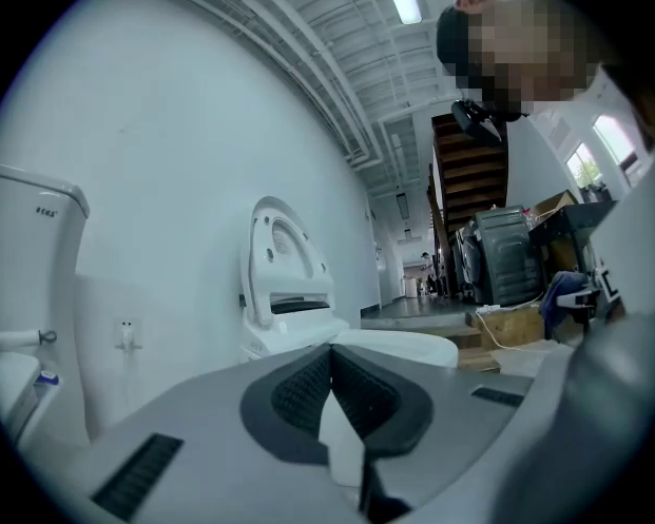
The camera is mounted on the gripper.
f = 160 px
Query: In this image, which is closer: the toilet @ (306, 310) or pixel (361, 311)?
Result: toilet @ (306, 310)
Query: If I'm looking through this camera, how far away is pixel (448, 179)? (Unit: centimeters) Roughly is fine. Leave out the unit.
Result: 204
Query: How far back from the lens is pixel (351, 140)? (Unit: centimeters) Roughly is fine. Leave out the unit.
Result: 197
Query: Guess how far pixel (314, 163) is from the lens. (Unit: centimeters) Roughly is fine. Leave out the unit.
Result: 128
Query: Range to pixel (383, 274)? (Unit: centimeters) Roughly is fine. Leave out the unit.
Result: 286
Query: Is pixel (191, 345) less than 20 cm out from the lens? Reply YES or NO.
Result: NO
